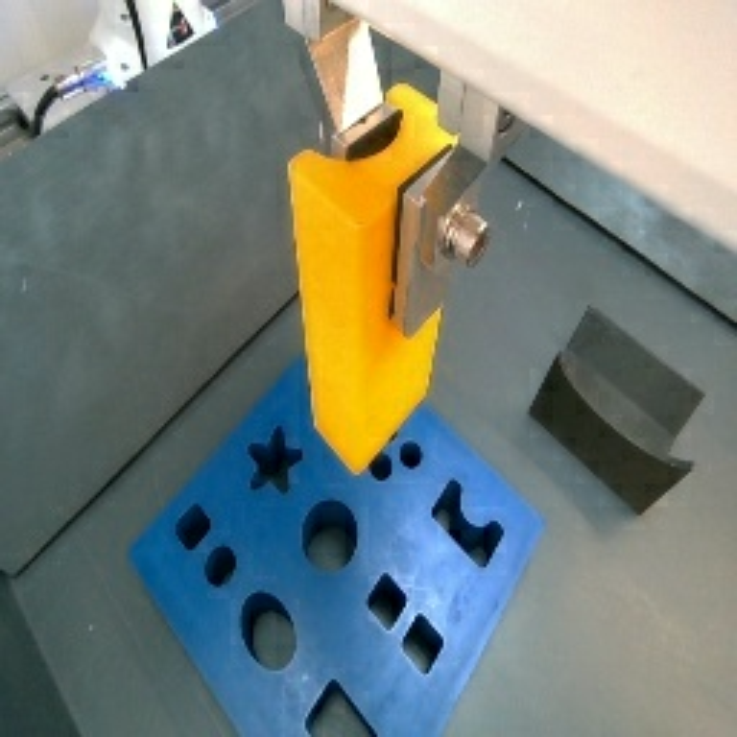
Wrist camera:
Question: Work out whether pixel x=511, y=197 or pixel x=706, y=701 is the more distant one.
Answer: pixel x=511, y=197

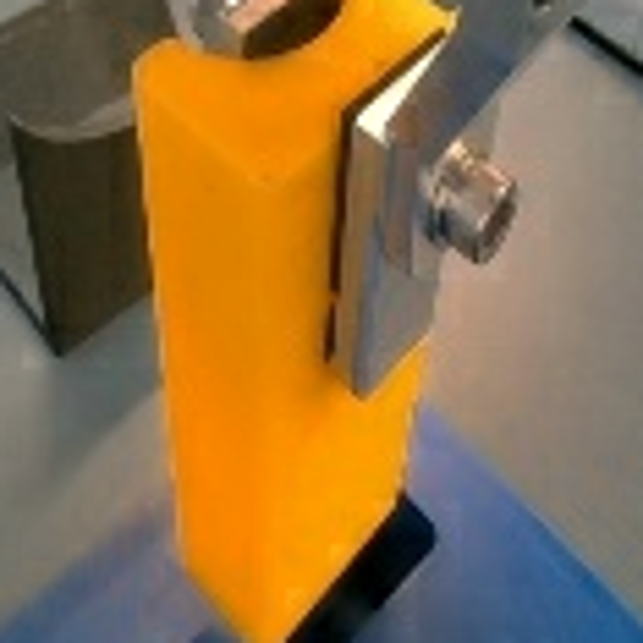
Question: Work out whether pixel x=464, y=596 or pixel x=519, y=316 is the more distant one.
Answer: pixel x=519, y=316

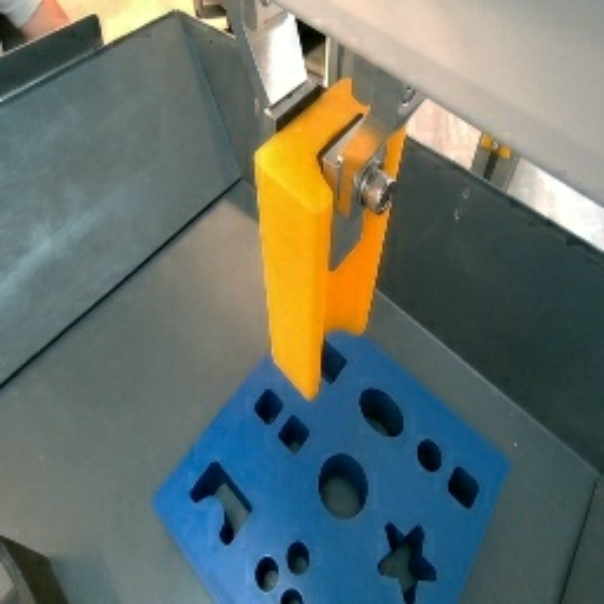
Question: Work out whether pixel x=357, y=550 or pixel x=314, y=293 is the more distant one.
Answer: pixel x=357, y=550

